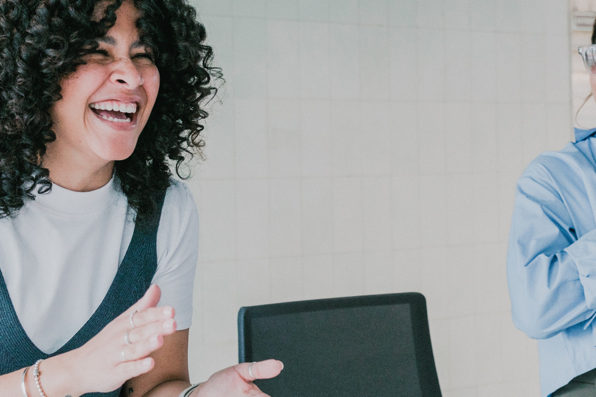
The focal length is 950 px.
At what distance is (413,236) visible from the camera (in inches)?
151

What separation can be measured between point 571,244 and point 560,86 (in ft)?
7.81

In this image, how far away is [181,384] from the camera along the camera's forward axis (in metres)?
1.66

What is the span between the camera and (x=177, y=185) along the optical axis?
1699mm

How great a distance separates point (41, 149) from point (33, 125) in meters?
0.04

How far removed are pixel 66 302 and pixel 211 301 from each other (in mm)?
1953

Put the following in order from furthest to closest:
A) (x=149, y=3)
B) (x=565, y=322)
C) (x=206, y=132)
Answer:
(x=206, y=132), (x=565, y=322), (x=149, y=3)

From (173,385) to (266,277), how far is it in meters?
1.90

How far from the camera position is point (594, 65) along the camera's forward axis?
1970 mm

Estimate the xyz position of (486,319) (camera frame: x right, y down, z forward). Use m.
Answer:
(0.79, 0.51, 3.96)

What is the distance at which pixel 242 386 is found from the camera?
4.82ft

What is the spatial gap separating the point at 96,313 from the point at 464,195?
262cm

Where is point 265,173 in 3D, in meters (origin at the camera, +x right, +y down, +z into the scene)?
(-0.12, -0.10, 3.54)

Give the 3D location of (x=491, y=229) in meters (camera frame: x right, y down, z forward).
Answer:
(0.82, 0.13, 3.99)

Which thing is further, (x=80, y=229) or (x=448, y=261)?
(x=448, y=261)

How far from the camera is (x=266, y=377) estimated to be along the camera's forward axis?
1410 millimetres

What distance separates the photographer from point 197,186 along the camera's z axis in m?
3.42

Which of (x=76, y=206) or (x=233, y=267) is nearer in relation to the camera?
(x=76, y=206)

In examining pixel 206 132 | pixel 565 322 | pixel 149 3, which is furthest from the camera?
pixel 206 132

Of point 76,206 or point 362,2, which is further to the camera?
point 362,2

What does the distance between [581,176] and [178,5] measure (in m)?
0.91

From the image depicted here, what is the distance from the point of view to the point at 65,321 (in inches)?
59.3

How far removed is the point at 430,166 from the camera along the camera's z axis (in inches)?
152
